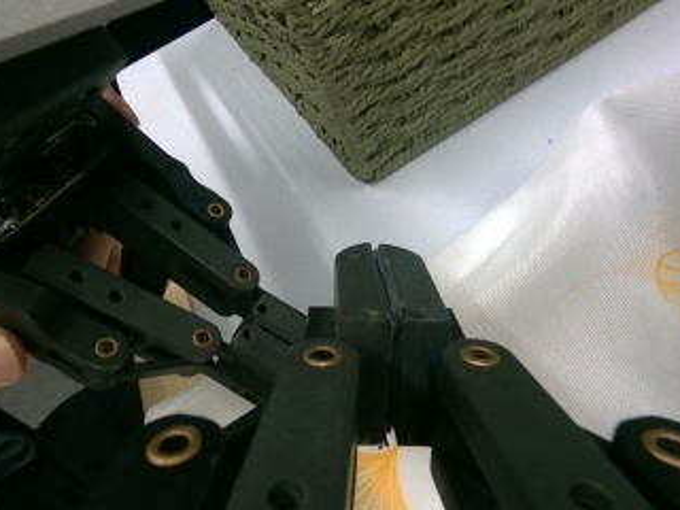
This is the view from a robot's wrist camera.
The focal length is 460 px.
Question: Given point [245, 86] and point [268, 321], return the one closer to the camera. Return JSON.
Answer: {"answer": "point [268, 321]"}

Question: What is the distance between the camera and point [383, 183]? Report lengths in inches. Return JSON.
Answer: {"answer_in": 8.2}

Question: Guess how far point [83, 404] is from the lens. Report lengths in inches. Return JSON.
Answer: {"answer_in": 12.3}

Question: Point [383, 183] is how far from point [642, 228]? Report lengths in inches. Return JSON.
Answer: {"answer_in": 4.0}

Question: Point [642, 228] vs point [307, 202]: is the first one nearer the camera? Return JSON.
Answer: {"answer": true}

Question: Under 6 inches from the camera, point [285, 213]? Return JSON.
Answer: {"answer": false}

